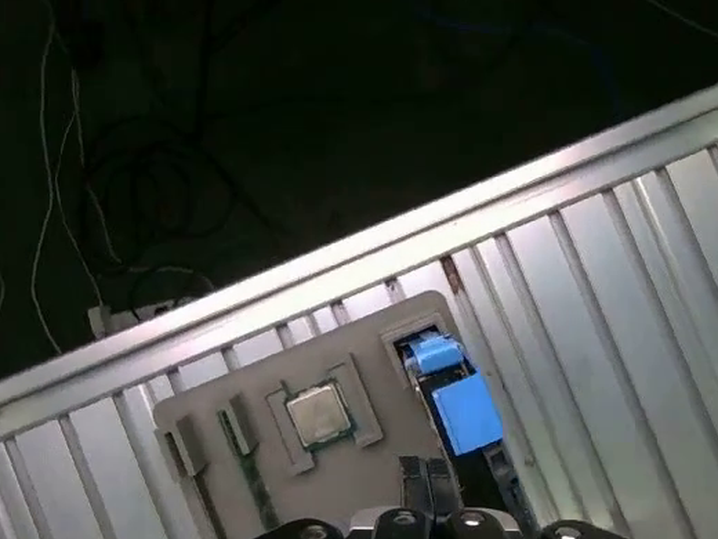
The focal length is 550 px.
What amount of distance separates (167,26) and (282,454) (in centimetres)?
118.5

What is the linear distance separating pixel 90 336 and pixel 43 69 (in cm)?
62.0

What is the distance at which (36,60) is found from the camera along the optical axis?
128.7cm

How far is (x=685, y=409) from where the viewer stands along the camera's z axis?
35.3 cm

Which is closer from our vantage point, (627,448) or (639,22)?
(627,448)

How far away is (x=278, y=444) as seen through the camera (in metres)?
0.357

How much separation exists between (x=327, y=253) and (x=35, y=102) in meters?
1.221

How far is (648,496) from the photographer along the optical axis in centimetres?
35.2

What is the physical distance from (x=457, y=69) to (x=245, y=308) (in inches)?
39.84

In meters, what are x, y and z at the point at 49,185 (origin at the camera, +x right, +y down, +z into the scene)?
(-0.703, -0.190, 1.277)

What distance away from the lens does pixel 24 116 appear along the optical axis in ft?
4.227

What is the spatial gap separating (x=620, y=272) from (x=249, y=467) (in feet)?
0.904

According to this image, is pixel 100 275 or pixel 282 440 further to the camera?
pixel 100 275

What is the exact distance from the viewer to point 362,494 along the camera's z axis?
13.96 inches

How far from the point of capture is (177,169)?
1.248 meters

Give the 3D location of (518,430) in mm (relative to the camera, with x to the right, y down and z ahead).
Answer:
(108, 109, 363)

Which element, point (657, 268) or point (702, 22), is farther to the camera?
point (702, 22)

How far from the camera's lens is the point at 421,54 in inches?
48.09

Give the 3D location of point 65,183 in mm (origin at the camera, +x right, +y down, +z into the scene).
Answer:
(-664, -196, 1273)

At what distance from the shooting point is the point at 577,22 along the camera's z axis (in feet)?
3.957

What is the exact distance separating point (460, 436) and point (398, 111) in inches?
43.24
